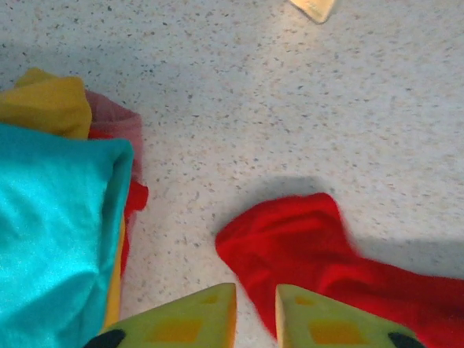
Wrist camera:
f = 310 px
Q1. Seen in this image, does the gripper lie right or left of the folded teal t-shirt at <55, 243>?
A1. right

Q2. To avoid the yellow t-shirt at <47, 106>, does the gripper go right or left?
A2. right

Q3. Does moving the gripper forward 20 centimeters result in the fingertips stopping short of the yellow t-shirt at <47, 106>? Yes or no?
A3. no

